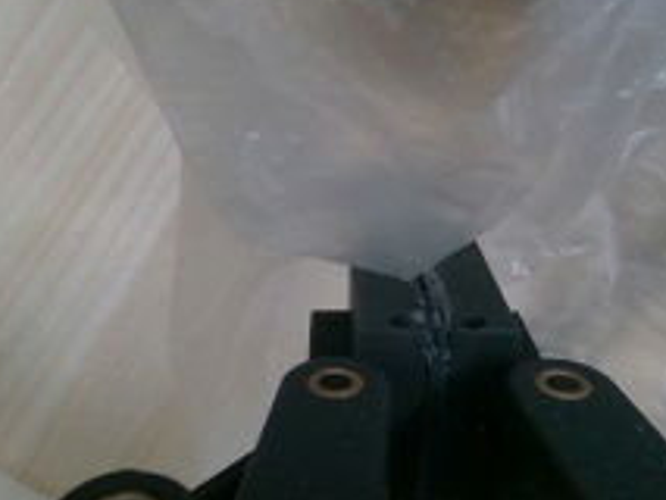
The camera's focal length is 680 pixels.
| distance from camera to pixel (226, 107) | 11 centimeters |
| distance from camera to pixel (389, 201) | 10 centimeters |
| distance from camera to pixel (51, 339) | 18 centimeters |
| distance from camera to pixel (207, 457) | 17 centimeters |
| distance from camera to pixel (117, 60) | 19 centimeters |
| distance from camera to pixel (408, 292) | 9 centimeters |
